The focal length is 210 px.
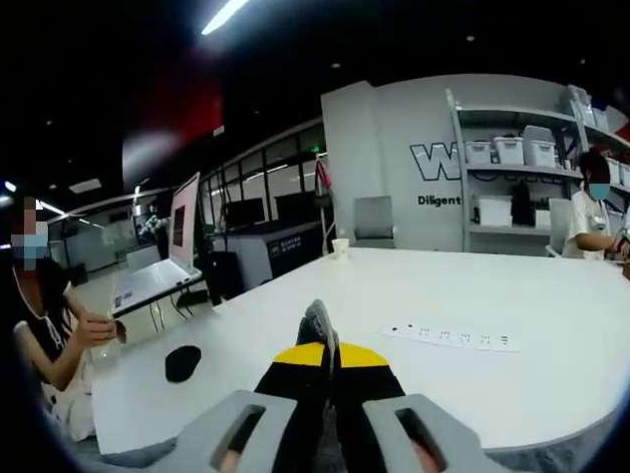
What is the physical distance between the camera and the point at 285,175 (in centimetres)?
411.9

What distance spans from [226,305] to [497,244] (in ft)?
8.382

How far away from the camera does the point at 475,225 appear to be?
1498 mm

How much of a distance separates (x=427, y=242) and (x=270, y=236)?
6.056 feet

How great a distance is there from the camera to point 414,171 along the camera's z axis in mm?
2239

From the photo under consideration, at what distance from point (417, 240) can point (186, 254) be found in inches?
98.21

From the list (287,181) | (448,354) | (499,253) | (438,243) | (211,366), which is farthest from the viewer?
(287,181)

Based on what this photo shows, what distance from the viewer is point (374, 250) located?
0.961 meters

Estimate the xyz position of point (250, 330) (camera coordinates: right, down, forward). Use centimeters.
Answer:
(-14.6, 20.8, 42.0)

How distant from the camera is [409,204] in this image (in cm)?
236.4

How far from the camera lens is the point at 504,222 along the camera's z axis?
1.398 m

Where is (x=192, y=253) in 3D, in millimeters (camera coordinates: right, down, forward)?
(-301, 39, 454)

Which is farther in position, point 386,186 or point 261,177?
point 261,177

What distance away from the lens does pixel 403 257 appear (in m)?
0.794

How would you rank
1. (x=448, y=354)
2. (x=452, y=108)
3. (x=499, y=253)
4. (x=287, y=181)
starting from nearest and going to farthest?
(x=448, y=354) → (x=452, y=108) → (x=499, y=253) → (x=287, y=181)

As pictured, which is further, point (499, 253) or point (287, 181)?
point (287, 181)

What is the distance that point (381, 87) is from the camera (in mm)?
2188

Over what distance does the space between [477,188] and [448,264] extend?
73.37 inches

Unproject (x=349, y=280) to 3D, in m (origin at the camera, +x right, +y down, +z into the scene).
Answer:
(0.108, 0.140, 0.648)

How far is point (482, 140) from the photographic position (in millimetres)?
1591

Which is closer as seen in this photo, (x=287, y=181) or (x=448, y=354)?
(x=448, y=354)

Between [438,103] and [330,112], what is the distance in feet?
4.659

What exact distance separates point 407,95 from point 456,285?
8.522ft
